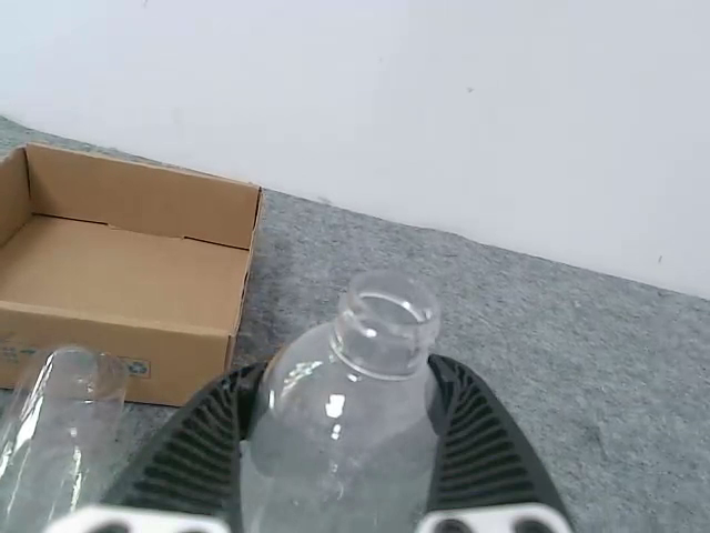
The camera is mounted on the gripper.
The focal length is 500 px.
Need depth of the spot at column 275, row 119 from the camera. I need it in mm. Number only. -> 494
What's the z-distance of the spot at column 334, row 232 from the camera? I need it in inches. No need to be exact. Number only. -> 19
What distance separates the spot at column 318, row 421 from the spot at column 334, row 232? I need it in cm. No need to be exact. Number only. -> 39
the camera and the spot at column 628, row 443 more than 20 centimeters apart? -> Yes
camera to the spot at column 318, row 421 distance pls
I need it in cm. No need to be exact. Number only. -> 11
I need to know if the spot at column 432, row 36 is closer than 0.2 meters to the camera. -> No
